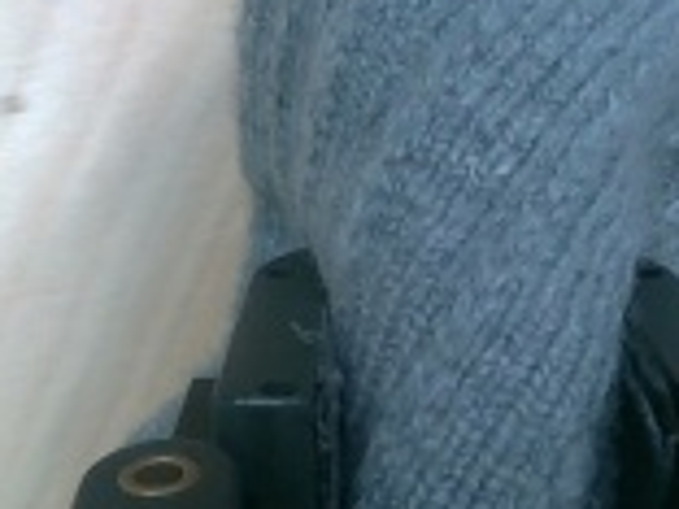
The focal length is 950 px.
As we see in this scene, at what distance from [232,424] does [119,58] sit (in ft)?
0.39

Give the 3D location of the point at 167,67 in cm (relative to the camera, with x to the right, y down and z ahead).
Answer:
(-3.2, -3.4, 18.2)

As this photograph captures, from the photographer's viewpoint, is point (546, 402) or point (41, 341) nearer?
point (546, 402)

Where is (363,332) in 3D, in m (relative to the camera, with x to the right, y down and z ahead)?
(0.002, 0.007, 0.089)

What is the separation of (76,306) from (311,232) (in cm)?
7.8

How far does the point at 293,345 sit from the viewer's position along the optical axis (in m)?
0.09

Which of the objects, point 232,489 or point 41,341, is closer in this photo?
point 232,489

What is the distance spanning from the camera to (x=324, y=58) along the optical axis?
0.320ft

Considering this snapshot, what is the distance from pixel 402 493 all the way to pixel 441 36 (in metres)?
0.04

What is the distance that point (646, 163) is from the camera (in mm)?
98

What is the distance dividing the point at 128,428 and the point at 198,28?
0.250 feet

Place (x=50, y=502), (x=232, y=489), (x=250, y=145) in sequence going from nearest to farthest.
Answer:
(x=232, y=489), (x=250, y=145), (x=50, y=502)

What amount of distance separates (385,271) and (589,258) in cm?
1.9

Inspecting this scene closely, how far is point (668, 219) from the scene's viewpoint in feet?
0.37

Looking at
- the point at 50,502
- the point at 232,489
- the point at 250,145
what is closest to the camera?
the point at 232,489

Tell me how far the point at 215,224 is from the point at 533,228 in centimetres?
9.7

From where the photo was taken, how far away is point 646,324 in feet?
0.29

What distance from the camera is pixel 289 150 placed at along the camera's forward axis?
11.0cm

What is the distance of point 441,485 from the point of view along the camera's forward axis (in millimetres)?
82

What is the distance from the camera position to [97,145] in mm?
177

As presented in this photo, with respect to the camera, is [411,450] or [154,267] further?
[154,267]

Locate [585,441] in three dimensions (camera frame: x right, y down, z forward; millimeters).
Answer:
(23, 17, 84)

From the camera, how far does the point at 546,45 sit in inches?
3.53
